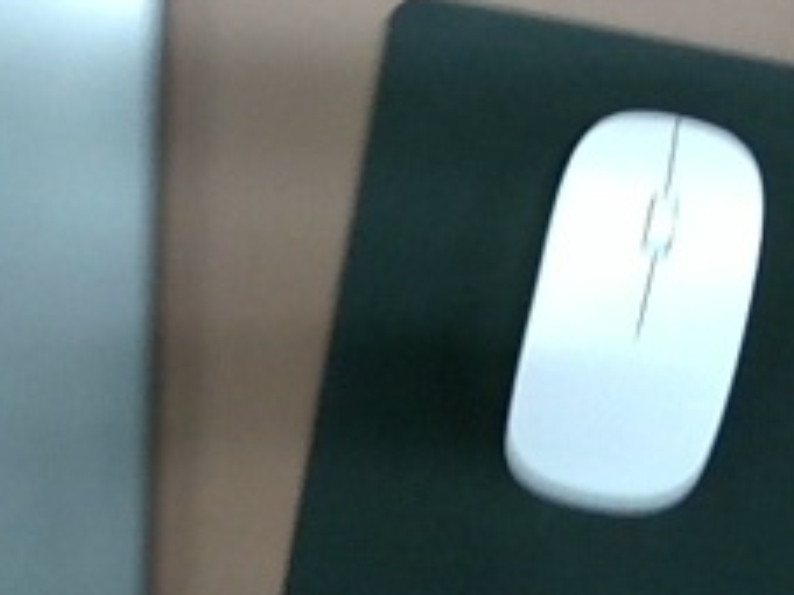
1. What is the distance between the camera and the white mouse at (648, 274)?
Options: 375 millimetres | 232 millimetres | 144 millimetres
375 millimetres
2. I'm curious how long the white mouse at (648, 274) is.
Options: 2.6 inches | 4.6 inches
4.6 inches
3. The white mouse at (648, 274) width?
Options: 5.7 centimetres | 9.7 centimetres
5.7 centimetres
